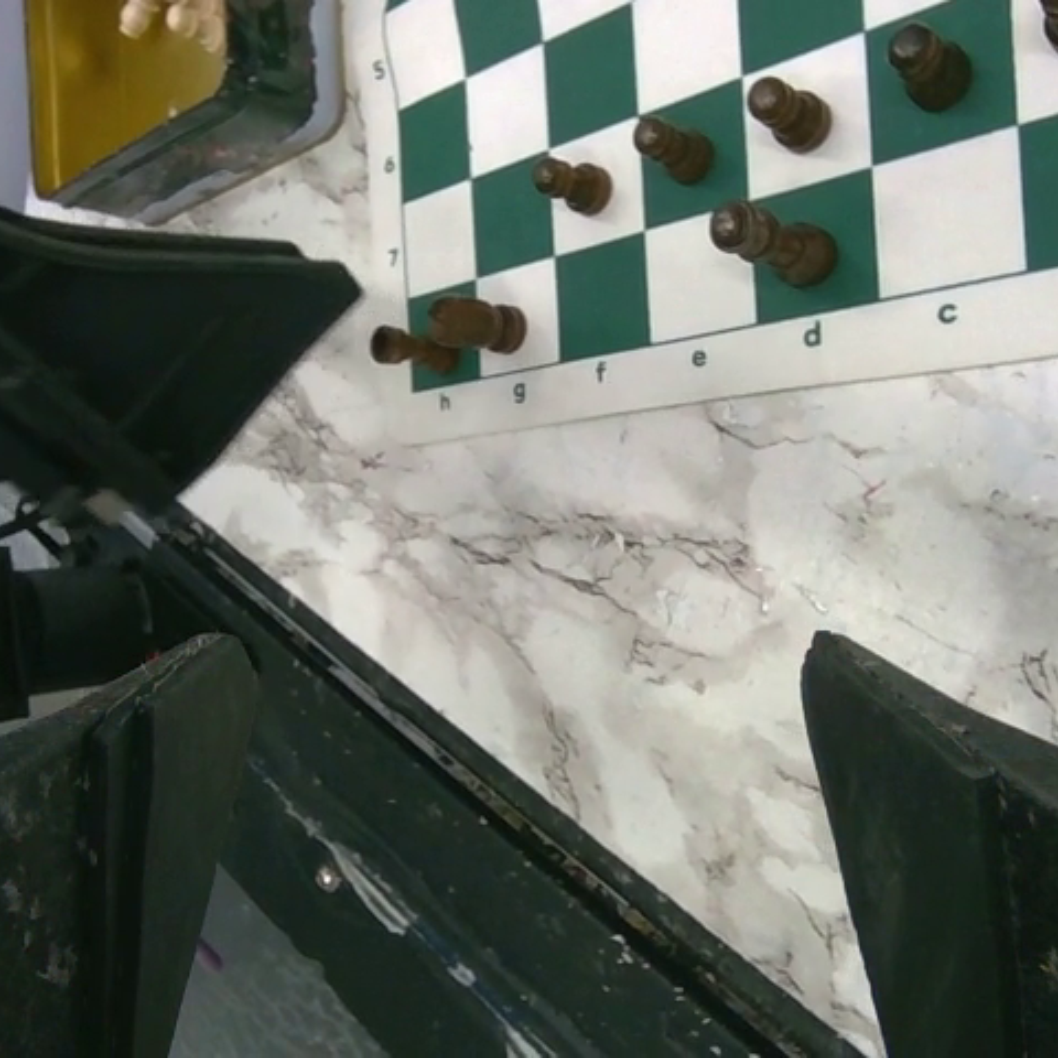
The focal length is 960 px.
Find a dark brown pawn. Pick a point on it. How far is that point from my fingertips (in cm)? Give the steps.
Where the fingertips would meet: at (522, 656), depth ≈ 14.9 cm
Dark brown pawn: at (787, 109), depth ≈ 25.6 cm
Forward = object depth - fingertip depth = 25.6 - 14.9 = 10.7 cm
Right of the fingertips ≈ 6.8 cm
Down from the fingertips ≈ -13.3 cm
Distance = √(forward² + right² + down²) = √(10.7² + 6.8² + (-13.3)²) = 18.4 cm
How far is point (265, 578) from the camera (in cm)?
44.8
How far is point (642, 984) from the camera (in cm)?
32.2
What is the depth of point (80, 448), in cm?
22.8
